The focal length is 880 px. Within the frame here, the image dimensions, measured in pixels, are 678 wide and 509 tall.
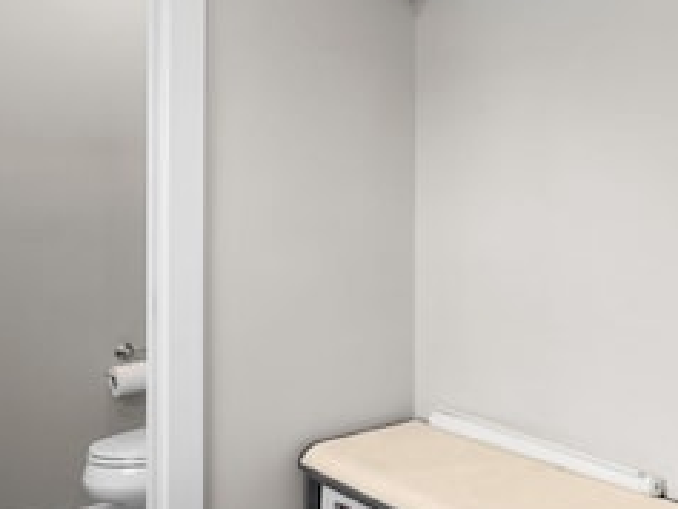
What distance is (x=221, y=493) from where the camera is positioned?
2601 millimetres

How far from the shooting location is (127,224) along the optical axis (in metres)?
3.56

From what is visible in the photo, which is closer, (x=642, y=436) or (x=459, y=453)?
(x=642, y=436)

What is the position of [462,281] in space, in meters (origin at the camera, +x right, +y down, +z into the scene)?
(0.38, 0.08, 2.70)

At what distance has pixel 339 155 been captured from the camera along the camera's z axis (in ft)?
8.89

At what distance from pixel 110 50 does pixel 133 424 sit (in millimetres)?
1386

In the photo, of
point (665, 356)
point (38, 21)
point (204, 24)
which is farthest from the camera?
point (38, 21)

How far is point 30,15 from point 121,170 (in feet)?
1.97

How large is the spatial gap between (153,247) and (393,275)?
0.72m

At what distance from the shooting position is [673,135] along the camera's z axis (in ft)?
6.43

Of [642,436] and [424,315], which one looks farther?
[424,315]

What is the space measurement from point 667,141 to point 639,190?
0.15 metres

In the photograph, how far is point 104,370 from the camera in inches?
141

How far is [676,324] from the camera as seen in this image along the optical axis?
6.51 feet

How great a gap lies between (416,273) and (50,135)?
142cm

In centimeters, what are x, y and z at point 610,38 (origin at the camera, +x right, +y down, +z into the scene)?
(68, -55, 212)

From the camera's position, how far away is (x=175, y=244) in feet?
8.10

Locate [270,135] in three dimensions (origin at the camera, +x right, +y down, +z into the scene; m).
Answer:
(-0.18, -0.34, 2.60)

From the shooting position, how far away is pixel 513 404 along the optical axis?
2506 mm

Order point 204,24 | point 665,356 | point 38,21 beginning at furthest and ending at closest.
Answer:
point 38,21 > point 204,24 > point 665,356

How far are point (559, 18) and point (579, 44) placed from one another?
0.11 meters

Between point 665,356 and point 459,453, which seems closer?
point 665,356

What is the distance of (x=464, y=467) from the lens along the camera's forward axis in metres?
2.35
